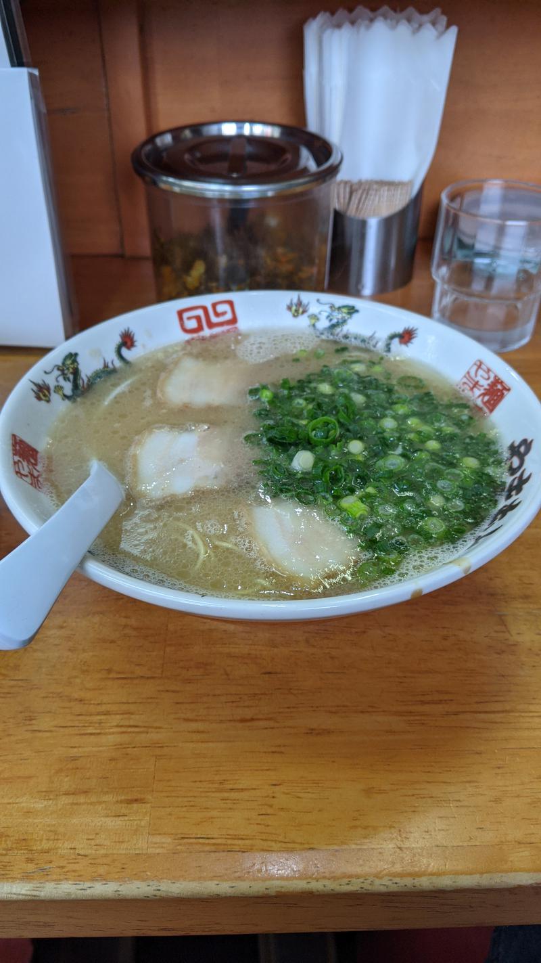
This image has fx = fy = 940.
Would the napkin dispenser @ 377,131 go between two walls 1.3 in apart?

no

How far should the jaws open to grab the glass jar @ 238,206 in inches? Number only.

3.8

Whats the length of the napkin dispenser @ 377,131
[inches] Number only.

6.3

